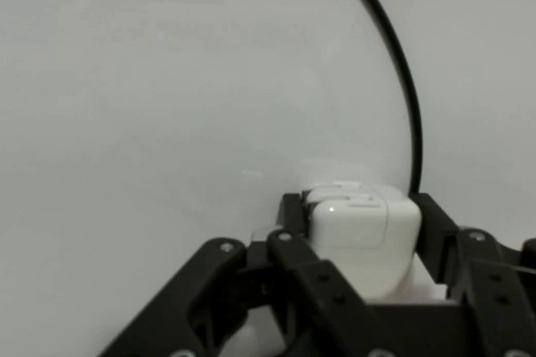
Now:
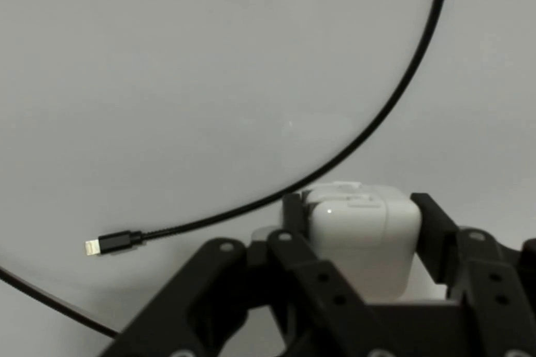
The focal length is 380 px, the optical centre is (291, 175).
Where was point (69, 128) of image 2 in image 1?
[59, 293]
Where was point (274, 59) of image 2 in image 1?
hidden
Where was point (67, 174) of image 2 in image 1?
[44, 334]
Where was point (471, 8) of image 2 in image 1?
hidden
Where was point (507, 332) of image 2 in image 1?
on the gripper
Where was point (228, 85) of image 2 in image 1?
hidden
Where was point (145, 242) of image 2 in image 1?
out of view
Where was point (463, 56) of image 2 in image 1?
hidden
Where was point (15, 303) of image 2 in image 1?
out of view
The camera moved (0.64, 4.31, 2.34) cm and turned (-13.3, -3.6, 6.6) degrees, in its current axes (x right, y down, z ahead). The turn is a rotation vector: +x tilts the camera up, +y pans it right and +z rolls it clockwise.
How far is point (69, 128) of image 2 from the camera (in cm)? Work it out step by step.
In image 1: (59, 293)
Lens distortion: small
With the camera's turn undone = (59, 293) rotated by (13.3, 3.6, -6.6) degrees = (110, 221)
Shift in y = 221 - 128 = 93 px
Pixels from centre = 221 - 175 = 46 px
Depth = (focal length * move down - pixels from centre * move ahead) / shift = (380 * 4.31 - 46 * 2.34) / 93 = (1637.8 - 107.64) / 93 = 1530.16 / 93 = 16.5 cm
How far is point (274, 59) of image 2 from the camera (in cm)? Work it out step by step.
In image 1: hidden, so can't triangulate
Estimated depth ~ 16.4 cm
